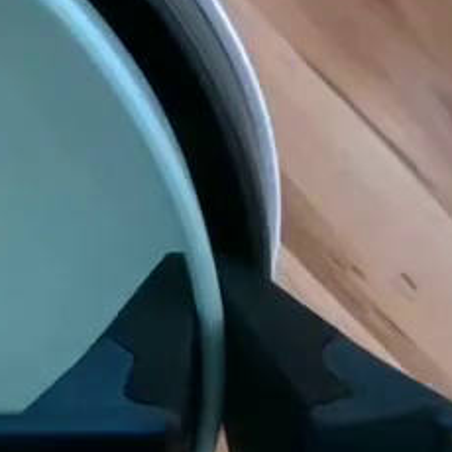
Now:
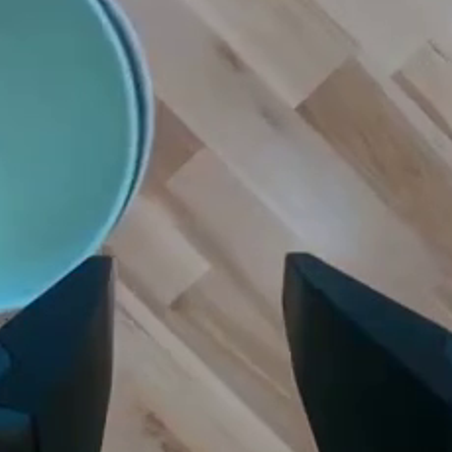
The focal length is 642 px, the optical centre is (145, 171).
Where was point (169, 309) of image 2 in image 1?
out of view
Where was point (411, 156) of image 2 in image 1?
out of view
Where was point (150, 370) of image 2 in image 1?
out of view
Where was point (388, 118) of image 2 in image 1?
out of view
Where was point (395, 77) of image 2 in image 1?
out of view
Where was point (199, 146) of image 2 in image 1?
out of view
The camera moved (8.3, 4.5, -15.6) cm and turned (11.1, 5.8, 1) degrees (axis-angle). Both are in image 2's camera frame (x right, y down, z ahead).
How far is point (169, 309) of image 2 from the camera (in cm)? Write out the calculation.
Same point in image 1: out of view, so can't triangulate
Estimated depth ≈ 35.8 cm
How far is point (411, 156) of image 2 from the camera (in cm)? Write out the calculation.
Same point in image 1: out of view, so can't triangulate
Estimated depth ≈ 32.1 cm
